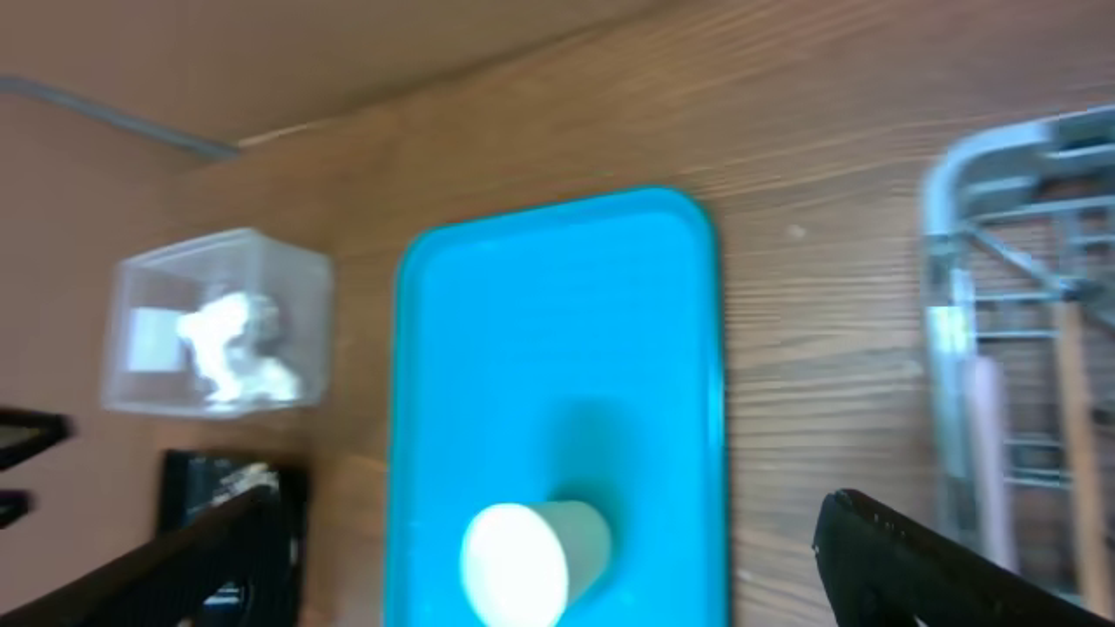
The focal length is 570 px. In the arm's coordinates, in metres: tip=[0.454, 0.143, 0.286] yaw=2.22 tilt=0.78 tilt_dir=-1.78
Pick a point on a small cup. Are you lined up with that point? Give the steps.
Small cup: pixel (535, 549)
Spot straight below the gripper: (819, 426)
Offset right in the picture ≈ -0.145 m
Offset up in the picture ≈ -0.073 m
Picture right, in the arm's axes = (cos(yaw), sin(yaw)) = (cos(2.22), sin(2.22)) = (-0.605, 0.797)
Picture up, in the arm's axes = (-sin(yaw), cos(yaw)) = (-0.797, -0.605)
Move = offset right × picture right + offset up × picture up = -0.145 × (-0.605, 0.797) + (-0.073) × (-0.797, -0.605) = (0.146, -0.071) m
Target = tip + move = (0.454, 0.143) + (0.146, -0.071) = (0.600, 0.072) m
Distance to move = √(0.146² + (-0.071)²) = 0.162 m
Lined up (within 0.02 m)? 0.162 ≥ 0.02, so no
